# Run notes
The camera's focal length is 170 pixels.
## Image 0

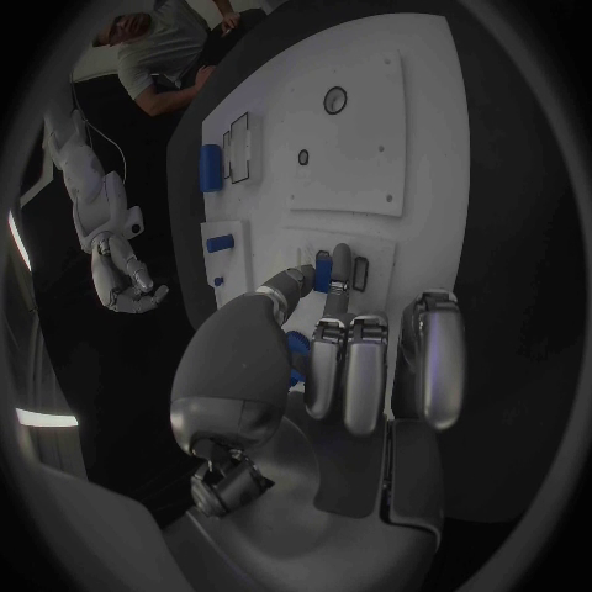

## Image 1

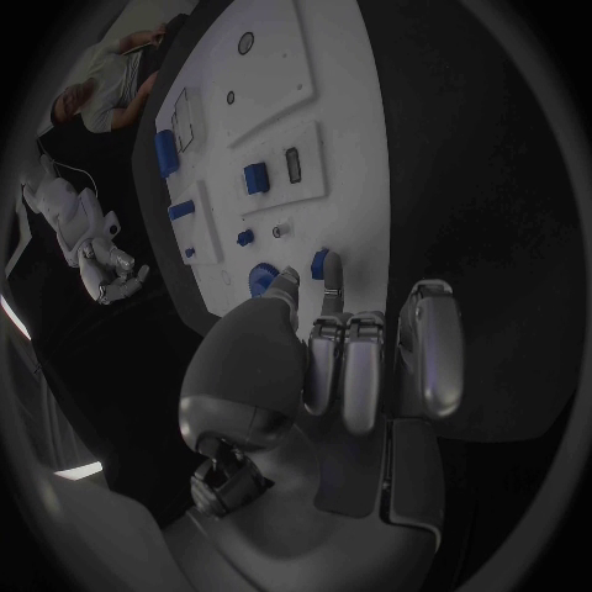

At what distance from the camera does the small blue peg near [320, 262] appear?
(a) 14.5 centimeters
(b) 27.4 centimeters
(a)

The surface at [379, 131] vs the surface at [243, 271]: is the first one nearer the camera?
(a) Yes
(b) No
(a)

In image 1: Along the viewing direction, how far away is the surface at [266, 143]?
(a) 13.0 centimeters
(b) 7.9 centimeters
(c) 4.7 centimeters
(a)

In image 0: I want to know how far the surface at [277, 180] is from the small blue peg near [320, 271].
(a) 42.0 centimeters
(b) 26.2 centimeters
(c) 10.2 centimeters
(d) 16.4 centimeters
(c)

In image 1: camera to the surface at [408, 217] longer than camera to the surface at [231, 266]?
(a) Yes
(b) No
(b)

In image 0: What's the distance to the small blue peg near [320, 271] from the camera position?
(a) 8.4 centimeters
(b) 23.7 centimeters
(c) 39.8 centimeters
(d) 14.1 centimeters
(d)

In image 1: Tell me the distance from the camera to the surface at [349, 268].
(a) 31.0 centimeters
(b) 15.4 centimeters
(b)

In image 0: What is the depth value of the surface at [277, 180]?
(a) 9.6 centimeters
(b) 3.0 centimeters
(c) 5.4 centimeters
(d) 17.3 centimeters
(d)

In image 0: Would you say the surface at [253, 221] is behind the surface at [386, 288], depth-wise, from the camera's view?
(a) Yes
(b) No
(a)

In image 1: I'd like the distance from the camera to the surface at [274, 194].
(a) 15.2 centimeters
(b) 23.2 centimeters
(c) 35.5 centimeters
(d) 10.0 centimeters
(a)

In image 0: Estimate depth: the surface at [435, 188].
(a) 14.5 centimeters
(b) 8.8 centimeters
(b)

